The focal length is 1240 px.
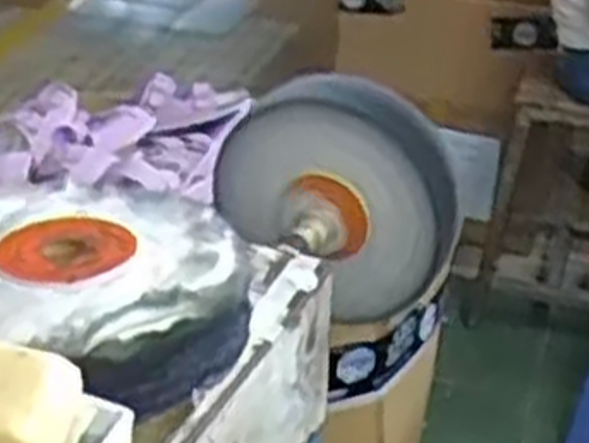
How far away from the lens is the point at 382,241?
3.863 ft

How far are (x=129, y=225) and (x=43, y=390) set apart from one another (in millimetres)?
212

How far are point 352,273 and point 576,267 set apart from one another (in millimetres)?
1733

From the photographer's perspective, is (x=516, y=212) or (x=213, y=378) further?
(x=516, y=212)

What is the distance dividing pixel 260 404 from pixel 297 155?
0.36 m

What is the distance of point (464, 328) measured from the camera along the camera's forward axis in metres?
2.74

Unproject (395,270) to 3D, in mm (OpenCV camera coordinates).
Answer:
(98, 47, 1200)

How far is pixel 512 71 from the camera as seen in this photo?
105.91 inches

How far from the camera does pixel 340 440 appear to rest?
1677 mm

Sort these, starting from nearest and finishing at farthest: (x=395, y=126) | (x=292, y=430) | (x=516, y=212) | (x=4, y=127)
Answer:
(x=292, y=430) < (x=395, y=126) < (x=4, y=127) < (x=516, y=212)

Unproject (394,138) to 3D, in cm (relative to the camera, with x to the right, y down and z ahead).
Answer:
(8.8, -7.3, 110.0)

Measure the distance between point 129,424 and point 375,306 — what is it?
1.882 ft

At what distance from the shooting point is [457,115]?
2919 mm

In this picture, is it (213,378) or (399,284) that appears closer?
(213,378)

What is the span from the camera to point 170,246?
83.1 cm

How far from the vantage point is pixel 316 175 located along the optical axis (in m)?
1.12

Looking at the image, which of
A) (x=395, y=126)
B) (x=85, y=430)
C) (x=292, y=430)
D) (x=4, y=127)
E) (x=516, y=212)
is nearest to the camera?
(x=85, y=430)

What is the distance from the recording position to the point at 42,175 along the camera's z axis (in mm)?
1651

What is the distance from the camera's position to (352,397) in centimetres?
163.9

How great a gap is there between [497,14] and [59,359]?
206.6 centimetres

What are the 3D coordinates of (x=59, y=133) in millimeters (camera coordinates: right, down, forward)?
(-330, -124, 1773)

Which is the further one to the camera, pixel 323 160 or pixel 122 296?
pixel 323 160
